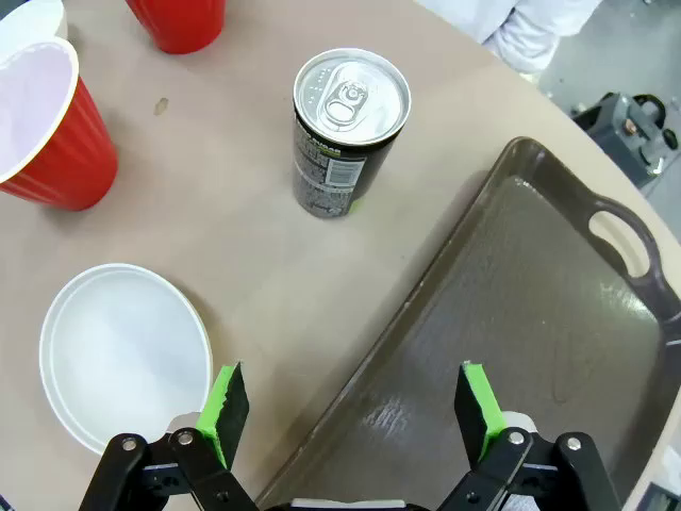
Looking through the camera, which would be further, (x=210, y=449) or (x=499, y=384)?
(x=499, y=384)

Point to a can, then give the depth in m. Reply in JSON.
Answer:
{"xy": [347, 133], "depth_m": 0.151}

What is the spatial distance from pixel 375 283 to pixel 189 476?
192 millimetres

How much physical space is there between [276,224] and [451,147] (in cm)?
14.6

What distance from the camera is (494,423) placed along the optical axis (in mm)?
98

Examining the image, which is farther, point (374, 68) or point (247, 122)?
point (247, 122)

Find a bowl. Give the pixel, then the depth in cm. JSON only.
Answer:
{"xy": [121, 356], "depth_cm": 22.6}

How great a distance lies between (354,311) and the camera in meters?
0.251

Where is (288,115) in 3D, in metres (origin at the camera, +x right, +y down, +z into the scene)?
(-0.039, -0.109, 0.268)

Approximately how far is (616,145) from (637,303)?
2.442 feet

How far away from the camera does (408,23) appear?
298 millimetres

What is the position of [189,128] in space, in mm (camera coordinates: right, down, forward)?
(-112, -100, 258)

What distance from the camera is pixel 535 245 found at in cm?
27.2

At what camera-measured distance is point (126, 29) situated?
0.267 meters

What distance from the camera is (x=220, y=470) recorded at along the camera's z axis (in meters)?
0.079

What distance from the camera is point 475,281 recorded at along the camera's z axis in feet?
0.858

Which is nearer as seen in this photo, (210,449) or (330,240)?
(210,449)

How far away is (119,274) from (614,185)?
0.419m

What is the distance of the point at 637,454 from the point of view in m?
0.244
